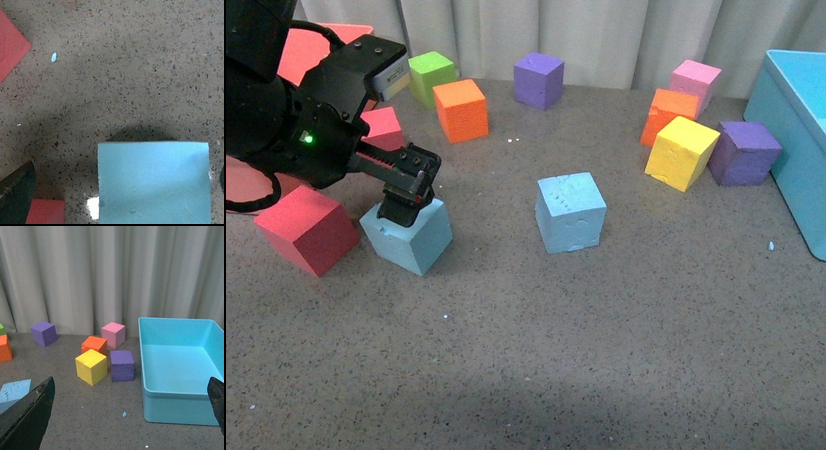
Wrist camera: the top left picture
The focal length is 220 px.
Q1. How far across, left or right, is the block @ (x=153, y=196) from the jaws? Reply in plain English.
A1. Laterally, the block @ (x=153, y=196) lies away from the gripper tips by 0.6 inches right.

